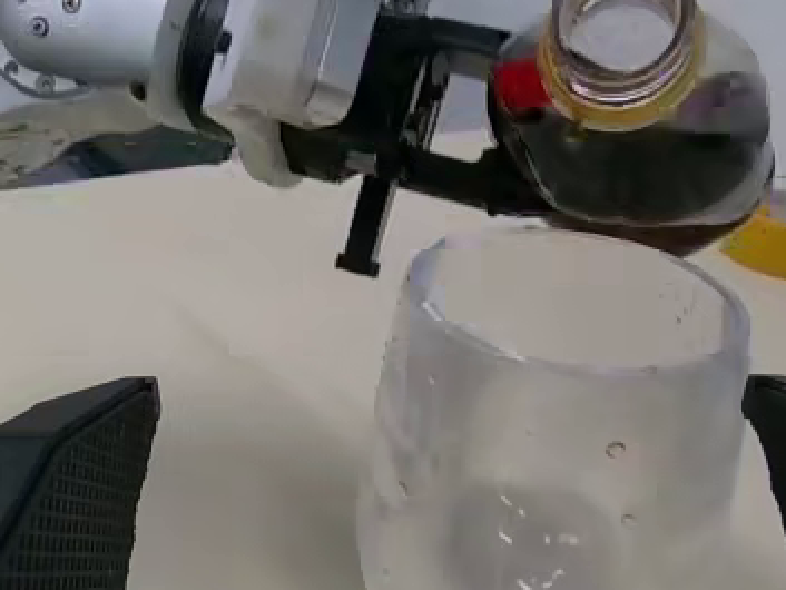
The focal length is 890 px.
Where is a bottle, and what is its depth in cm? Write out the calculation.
Pixel: (629, 103)
Edge pixels: (550, 202), (729, 29)
Apparent span = √((729 - 550)² + (202 - 29)²) = 249 px
True span ≈ 5.4 cm
Distance from the camera = focal length × true span / apparent span = 890 × 5.4 / 249 = 19.3 cm
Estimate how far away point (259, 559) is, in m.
0.323
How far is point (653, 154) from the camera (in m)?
0.189
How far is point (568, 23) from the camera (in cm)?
18.4
